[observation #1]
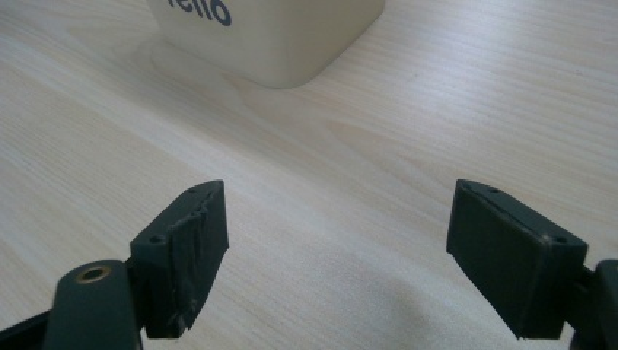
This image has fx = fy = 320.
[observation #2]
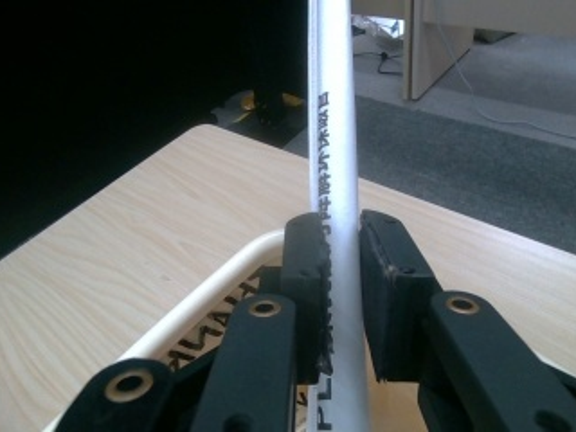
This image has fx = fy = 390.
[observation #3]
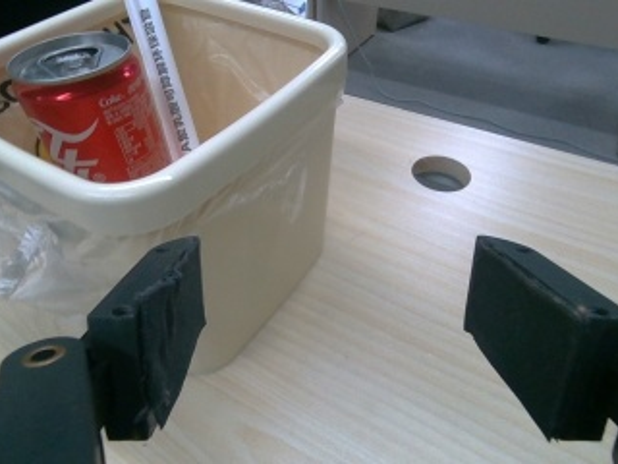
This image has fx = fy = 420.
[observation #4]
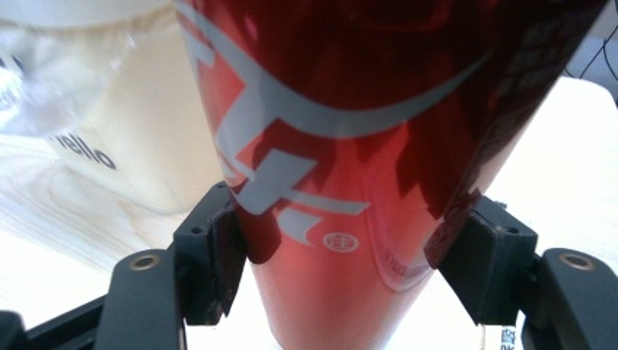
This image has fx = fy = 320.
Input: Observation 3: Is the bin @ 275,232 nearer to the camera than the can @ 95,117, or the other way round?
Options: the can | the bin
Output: the can
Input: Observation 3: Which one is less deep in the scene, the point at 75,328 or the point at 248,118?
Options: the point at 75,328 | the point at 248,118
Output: the point at 248,118
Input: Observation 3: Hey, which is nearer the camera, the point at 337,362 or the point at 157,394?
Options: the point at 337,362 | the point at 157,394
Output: the point at 157,394
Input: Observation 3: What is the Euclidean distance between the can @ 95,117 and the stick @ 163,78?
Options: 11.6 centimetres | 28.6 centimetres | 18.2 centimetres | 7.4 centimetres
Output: 7.4 centimetres
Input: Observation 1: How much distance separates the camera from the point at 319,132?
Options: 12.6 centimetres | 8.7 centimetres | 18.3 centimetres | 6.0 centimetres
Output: 18.3 centimetres
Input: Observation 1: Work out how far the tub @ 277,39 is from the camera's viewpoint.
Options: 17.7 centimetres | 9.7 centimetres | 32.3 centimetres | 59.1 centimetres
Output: 17.7 centimetres
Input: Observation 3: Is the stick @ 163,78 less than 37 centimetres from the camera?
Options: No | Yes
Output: Yes
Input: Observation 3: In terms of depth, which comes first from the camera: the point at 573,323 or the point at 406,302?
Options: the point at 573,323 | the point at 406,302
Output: the point at 573,323
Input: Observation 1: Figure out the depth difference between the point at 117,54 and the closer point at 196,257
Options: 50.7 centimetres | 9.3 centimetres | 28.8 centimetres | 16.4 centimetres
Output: 16.4 centimetres
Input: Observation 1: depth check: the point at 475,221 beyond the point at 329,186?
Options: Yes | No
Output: No
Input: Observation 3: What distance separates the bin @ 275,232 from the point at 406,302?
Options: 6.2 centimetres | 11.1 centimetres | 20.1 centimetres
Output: 11.1 centimetres
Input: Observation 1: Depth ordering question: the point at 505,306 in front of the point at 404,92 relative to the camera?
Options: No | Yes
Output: Yes
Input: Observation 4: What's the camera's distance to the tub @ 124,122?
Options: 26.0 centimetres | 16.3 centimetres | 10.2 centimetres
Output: 16.3 centimetres
